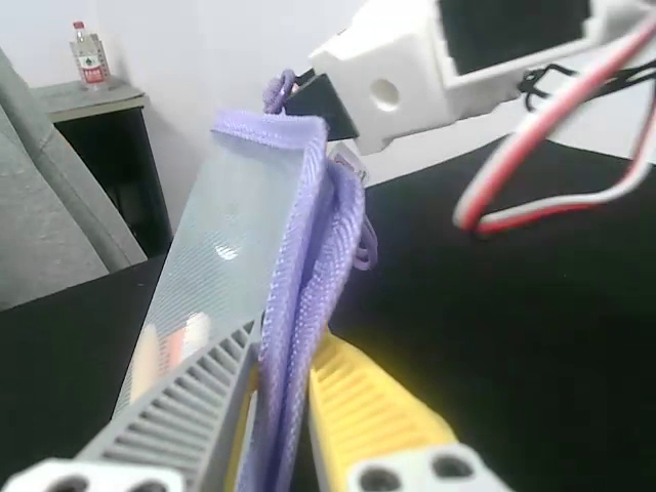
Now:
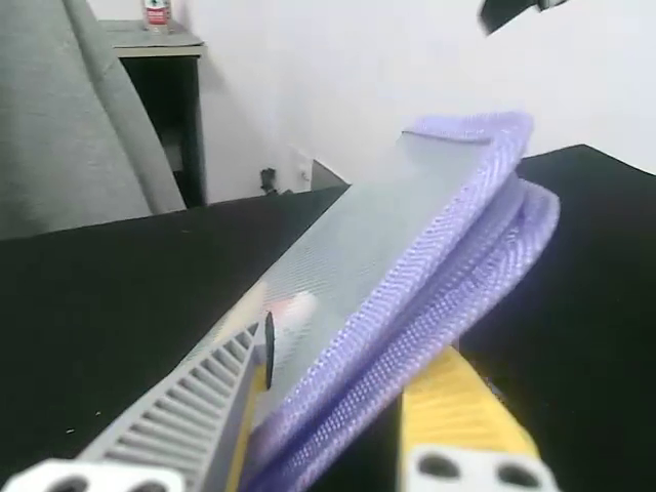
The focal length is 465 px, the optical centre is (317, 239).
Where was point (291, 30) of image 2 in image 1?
[228, 69]
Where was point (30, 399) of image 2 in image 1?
out of view
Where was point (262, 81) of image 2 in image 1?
[210, 121]
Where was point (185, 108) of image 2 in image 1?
[136, 159]
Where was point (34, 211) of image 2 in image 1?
out of view
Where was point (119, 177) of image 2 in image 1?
[73, 246]
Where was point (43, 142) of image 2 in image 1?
out of view
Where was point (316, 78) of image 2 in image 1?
[260, 111]
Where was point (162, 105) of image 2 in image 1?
[113, 160]
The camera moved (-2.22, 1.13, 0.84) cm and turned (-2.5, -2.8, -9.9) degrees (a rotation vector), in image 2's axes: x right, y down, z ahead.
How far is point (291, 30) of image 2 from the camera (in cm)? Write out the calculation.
Same point in image 1: (228, 69)
Lens distortion: small
With the camera's turn undone = (228, 69) rotated by (2.5, 2.8, 9.9) degrees = (282, 36)
Disparity in x = 282 - 291 = -9 px, too small to triangulate
Depth by eye: about 128.2 cm
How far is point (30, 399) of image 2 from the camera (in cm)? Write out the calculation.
Same point in image 1: out of view, so can't triangulate
Depth by eye: about 27.6 cm
